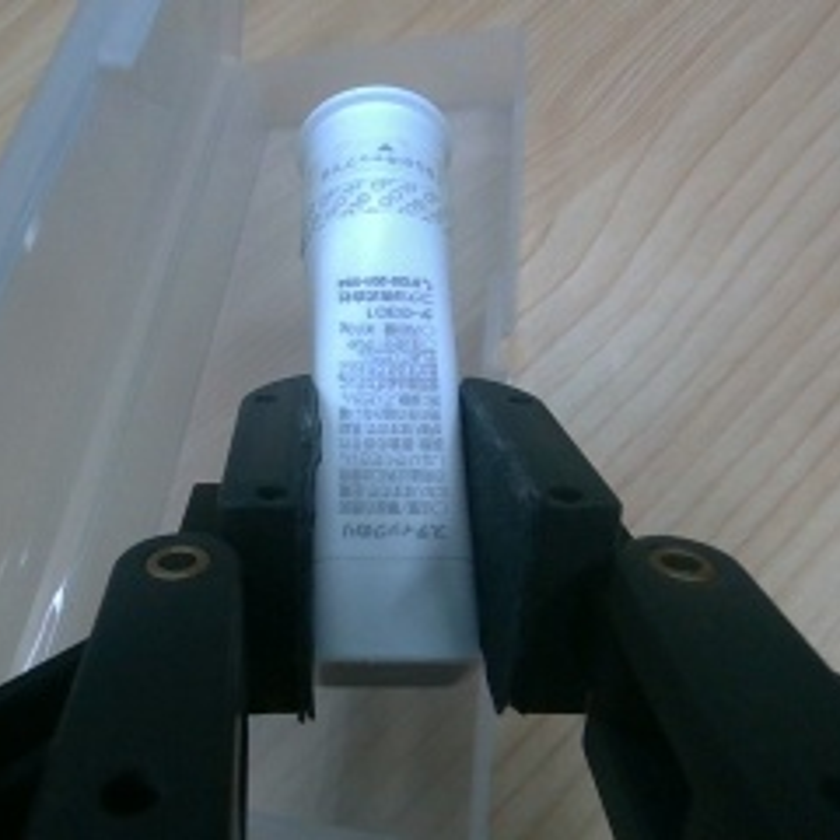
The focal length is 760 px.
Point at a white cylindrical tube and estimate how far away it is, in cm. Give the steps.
Position in the image: (379, 330)
Endpoints: (316, 387), (456, 383)
Apparent span = sqrt((456 - 316)^2 + (387 - 383)^2) = 140 px
Physical span ≈ 1.9 cm
Depth = focal length * physical span / apparent span = 760 * 1.9 / 140 = 10.3 cm
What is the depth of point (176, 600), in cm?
6.8
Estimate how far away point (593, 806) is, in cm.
11.3
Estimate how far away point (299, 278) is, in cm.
17.7
